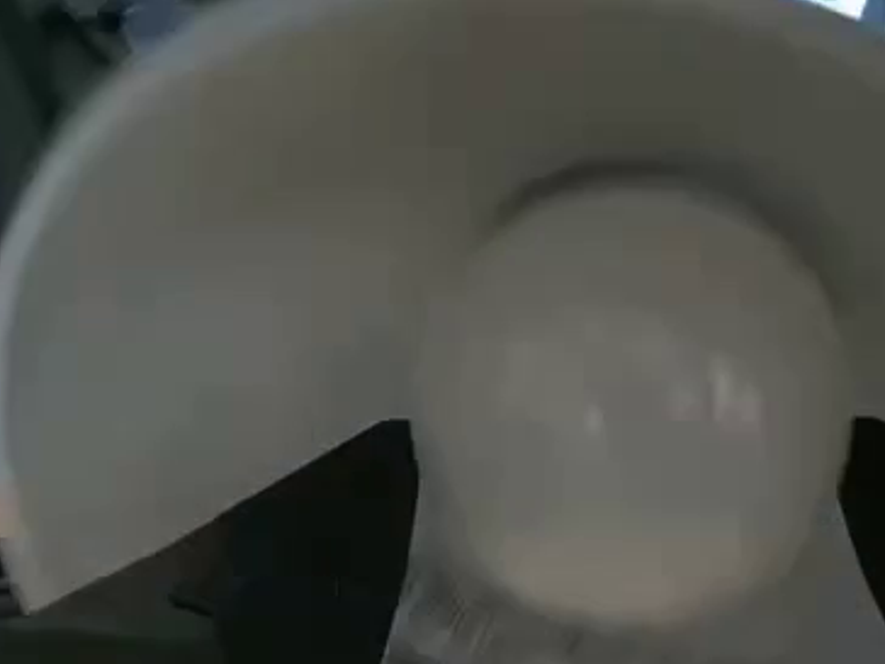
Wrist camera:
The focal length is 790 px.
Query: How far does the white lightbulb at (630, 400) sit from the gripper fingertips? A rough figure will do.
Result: 1 cm
